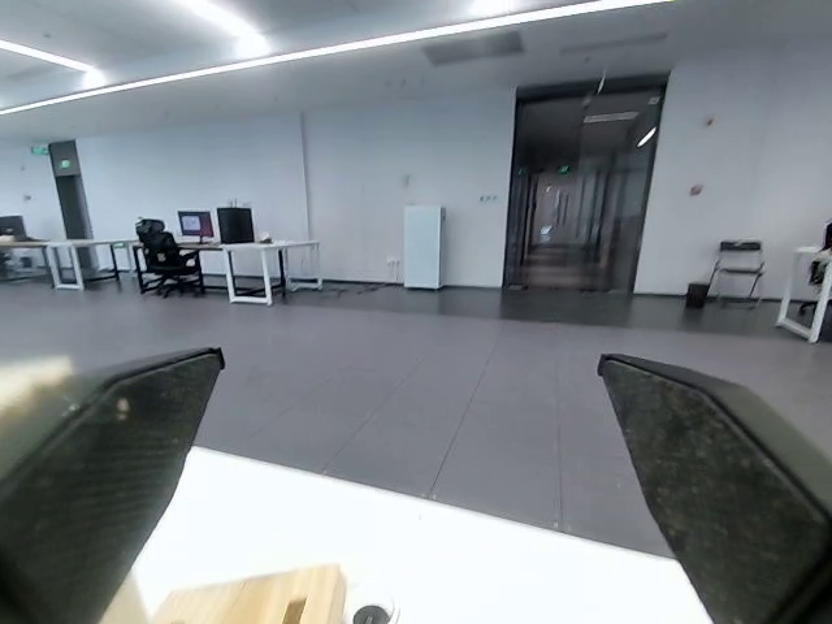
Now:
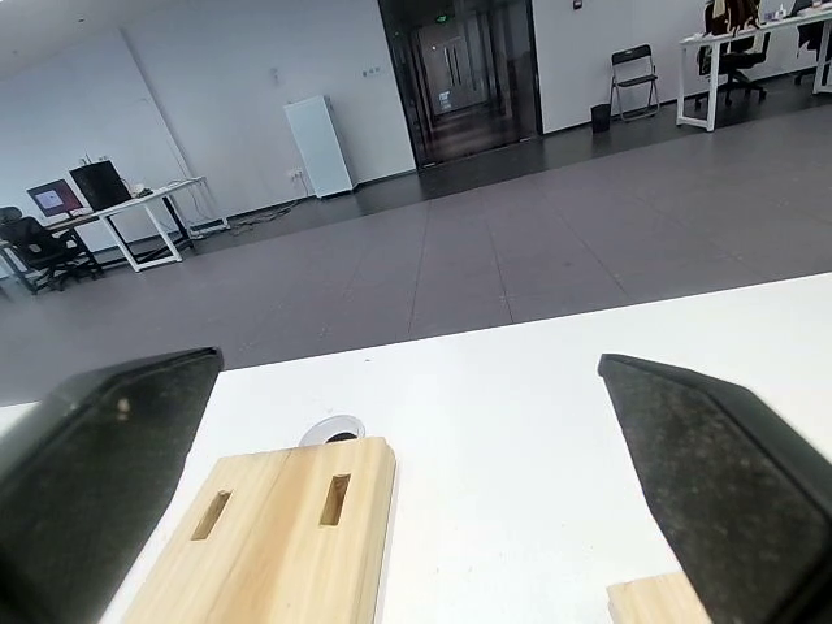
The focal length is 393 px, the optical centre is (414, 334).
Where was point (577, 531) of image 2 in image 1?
out of view
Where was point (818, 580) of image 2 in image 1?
on the gripper
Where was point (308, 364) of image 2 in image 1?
[357, 495]
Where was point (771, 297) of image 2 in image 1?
out of view
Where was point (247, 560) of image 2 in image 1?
out of view
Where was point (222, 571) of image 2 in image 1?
out of view
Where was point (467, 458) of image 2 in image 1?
out of view
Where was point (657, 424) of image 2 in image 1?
on the gripper
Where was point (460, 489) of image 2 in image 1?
out of view
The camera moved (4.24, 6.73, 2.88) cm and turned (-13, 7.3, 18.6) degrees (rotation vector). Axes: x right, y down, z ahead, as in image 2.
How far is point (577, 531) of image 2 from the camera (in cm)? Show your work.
In image 1: out of view, so can't triangulate
Estimated depth ≈ 21.9 cm
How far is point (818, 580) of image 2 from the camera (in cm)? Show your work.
In image 1: it moves with the camera, so can't triangulate
Estimated depth ≈ 4.3 cm
